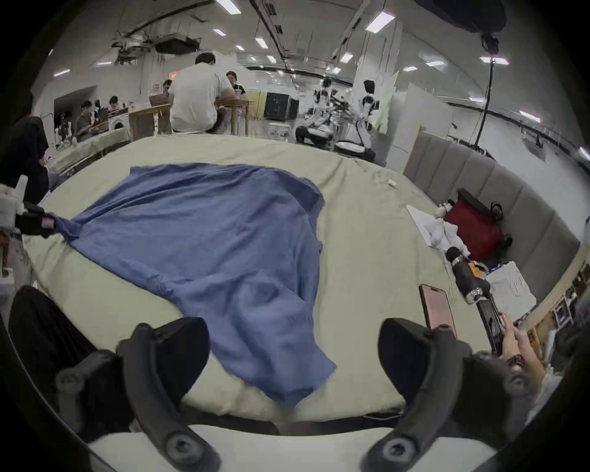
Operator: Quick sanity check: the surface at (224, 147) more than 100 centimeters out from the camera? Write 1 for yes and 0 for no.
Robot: 0
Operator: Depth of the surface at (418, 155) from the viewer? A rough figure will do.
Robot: It's about 33 inches away.
